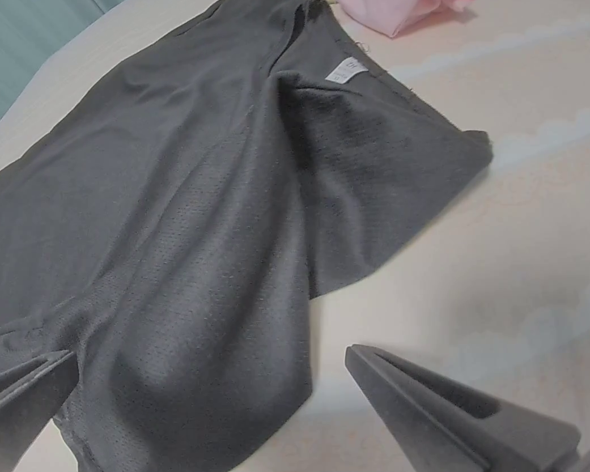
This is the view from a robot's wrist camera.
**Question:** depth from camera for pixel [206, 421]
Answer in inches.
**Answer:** 3.9 inches

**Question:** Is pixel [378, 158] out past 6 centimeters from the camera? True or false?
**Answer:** true

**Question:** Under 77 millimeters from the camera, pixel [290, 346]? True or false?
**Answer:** false

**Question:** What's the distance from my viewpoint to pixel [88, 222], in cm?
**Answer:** 17.8 centimeters

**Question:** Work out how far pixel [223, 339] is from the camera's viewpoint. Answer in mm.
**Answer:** 106 millimeters

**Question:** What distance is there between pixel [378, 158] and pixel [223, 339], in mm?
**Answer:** 104 millimeters

